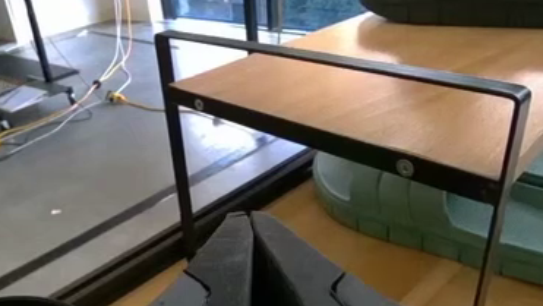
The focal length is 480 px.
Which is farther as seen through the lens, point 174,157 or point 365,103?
point 174,157

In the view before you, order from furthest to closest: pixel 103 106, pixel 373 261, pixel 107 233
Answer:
pixel 103 106
pixel 107 233
pixel 373 261

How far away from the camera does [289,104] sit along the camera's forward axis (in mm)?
274

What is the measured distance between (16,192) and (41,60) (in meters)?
1.380

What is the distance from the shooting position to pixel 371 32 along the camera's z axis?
1.309 feet

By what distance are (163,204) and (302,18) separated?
211.7 cm

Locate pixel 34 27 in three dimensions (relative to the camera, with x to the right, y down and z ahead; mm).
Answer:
(-1606, -856, 3014)

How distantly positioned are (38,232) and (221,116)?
1.795m

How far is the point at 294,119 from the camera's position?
10.06 inches

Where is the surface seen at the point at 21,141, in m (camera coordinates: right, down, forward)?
(-1.489, -0.070, 2.640)

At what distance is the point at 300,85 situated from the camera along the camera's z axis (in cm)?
29.7

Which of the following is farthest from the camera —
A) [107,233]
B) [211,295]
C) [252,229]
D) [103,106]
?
[103,106]

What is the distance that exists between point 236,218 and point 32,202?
219.0cm

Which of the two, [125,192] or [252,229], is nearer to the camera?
[252,229]

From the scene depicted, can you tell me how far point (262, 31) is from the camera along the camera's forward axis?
3494 millimetres

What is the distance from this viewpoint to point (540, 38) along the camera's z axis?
35.6 centimetres

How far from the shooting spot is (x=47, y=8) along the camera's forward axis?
4.261 m

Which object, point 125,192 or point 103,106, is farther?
point 103,106

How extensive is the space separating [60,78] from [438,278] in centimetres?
349.2

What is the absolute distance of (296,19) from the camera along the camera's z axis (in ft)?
11.805

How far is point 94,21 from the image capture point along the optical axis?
465.1cm

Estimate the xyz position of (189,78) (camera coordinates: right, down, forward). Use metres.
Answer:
(-0.057, -0.052, 0.323)

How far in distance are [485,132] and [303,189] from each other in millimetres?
227
